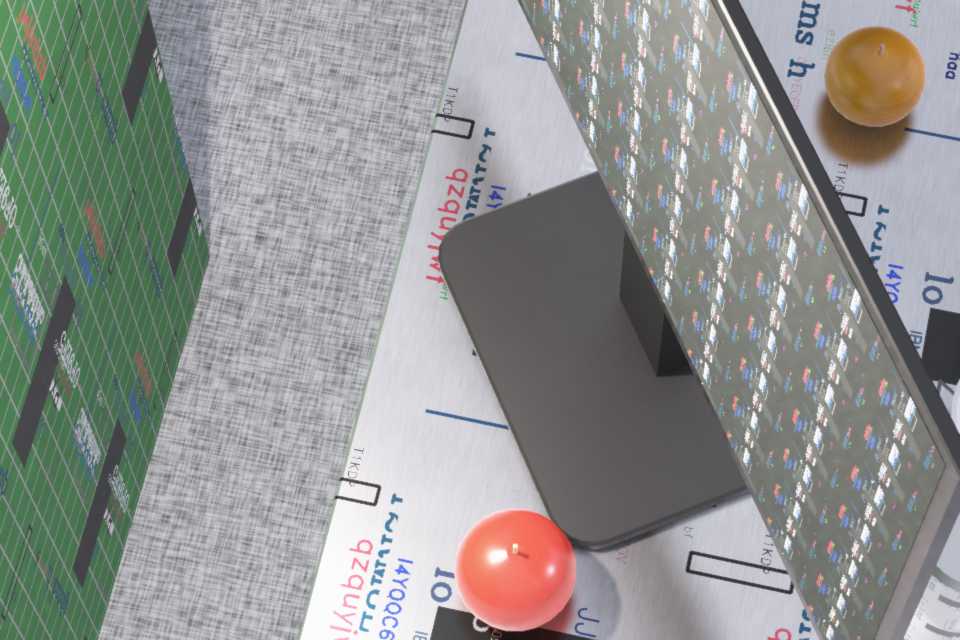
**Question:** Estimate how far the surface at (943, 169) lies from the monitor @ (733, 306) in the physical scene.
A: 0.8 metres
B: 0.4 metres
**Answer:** B

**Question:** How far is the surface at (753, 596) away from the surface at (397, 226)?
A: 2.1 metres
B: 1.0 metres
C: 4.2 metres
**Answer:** B

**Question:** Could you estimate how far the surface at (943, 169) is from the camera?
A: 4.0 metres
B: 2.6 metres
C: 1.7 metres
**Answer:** C

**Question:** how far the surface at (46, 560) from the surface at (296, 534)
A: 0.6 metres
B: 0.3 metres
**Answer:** B

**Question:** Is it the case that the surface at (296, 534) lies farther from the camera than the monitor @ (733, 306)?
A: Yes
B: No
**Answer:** A

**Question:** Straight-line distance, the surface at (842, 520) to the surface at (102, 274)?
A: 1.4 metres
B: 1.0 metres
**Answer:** B

